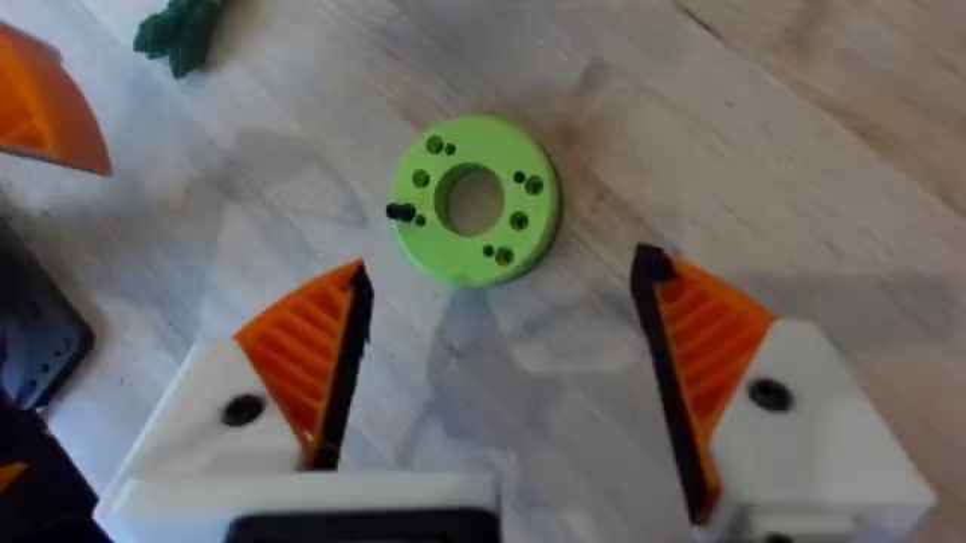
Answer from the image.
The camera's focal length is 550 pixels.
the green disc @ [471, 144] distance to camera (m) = 0.30
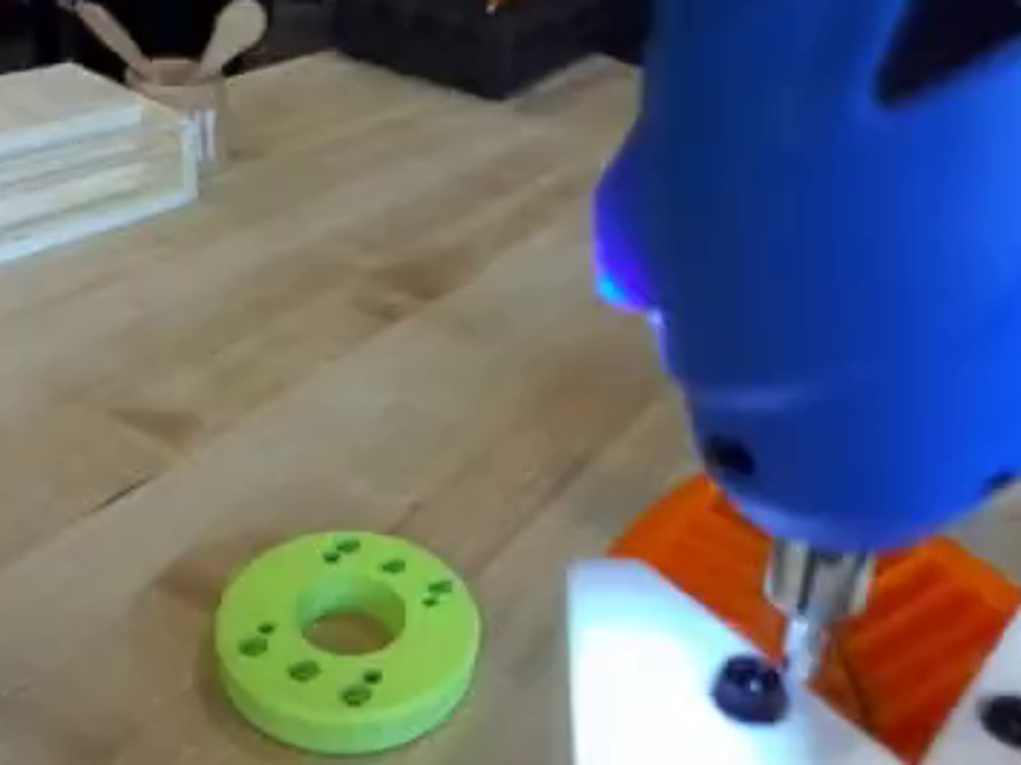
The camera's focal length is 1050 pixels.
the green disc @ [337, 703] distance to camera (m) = 0.33
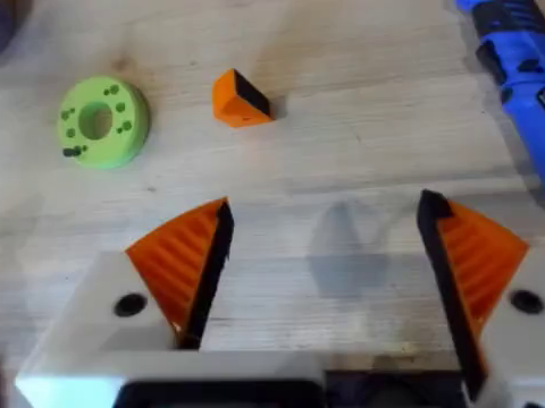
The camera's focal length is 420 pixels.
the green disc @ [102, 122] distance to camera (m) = 0.42
